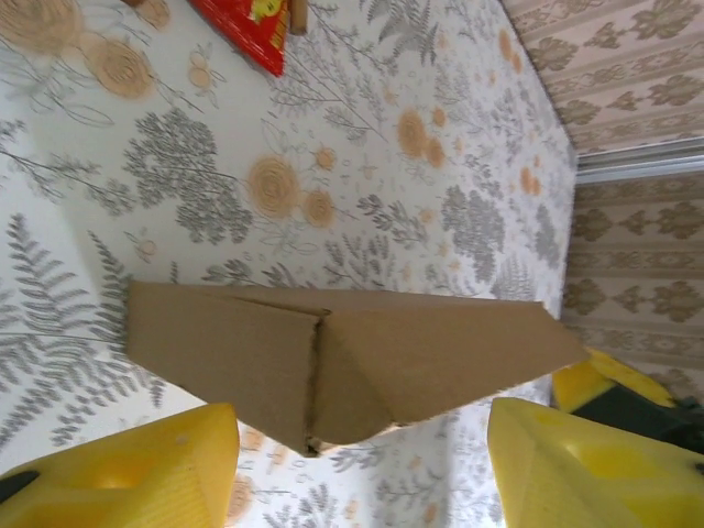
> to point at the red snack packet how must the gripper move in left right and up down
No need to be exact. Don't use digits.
Six centimetres left, then nine centimetres up.
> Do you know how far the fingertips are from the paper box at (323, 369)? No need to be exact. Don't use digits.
Four centimetres.
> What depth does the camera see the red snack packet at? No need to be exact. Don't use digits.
Twenty-five centimetres.
